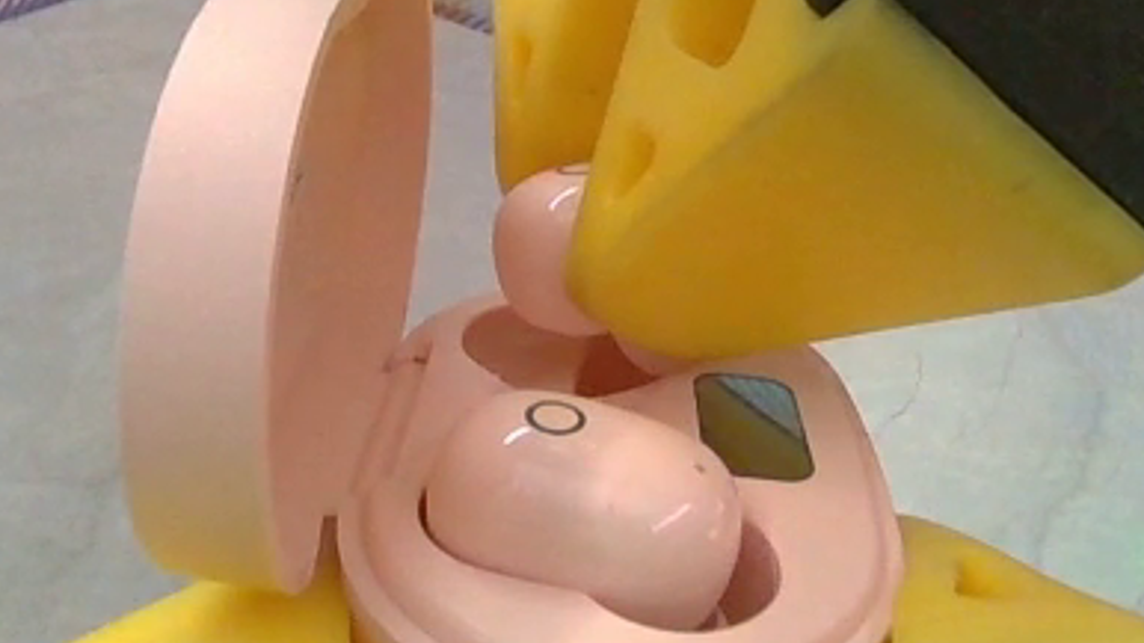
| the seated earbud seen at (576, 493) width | 0.012 meters. |
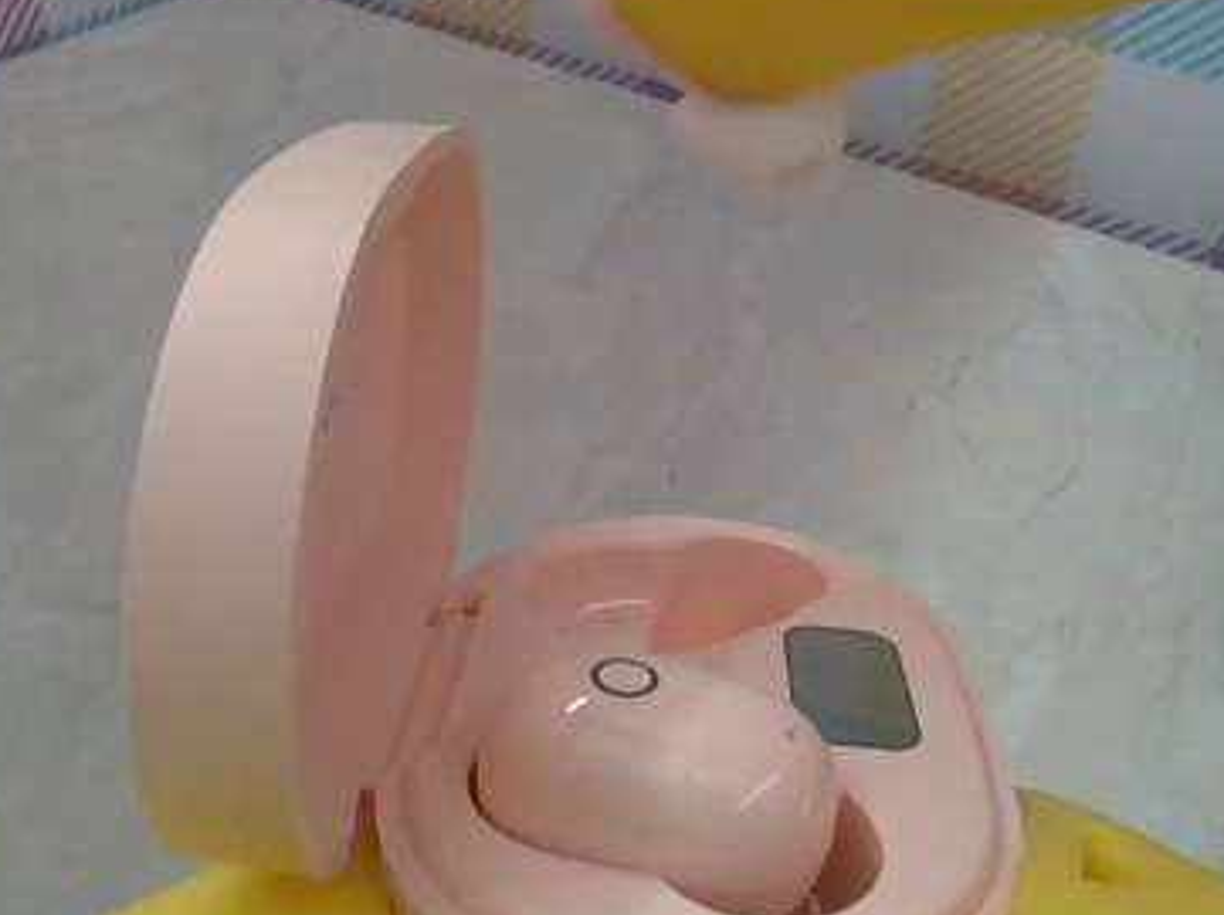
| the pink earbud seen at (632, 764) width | 0.012 meters. |
